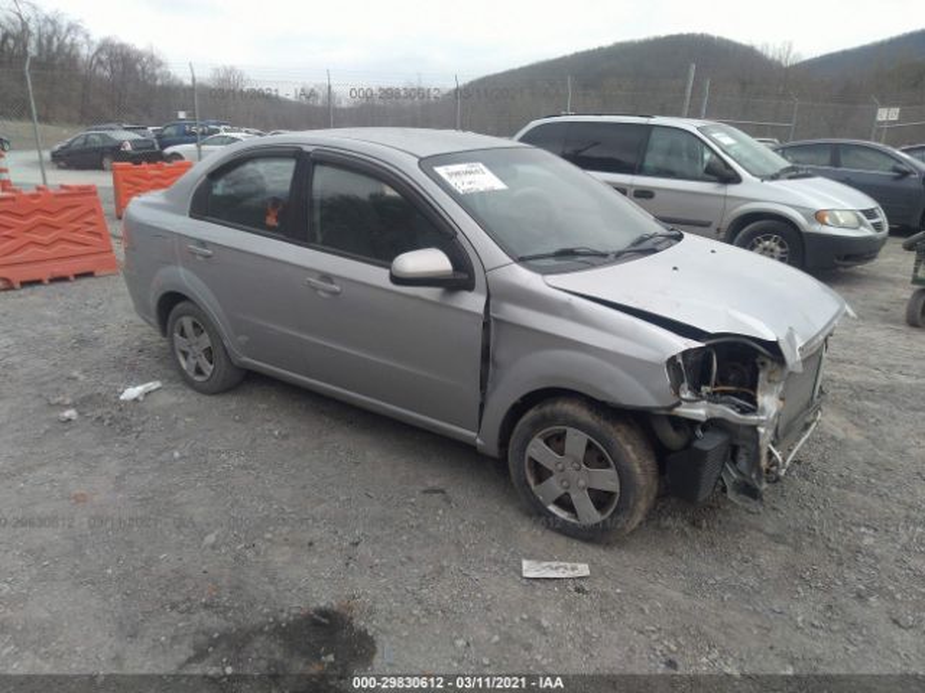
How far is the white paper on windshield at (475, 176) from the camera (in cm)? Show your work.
Edges: (433, 169), (508, 188)
Actual size ≈ 40.1 cm
Apparent size = sqrt((508 - 433)^2 + (188 - 169)^2) = 77 px
Focal length ≈ 680 px
Distance from the camera = focal length * actual size / apparent size = 680 * 40.1 / 77 = 354.1 cm
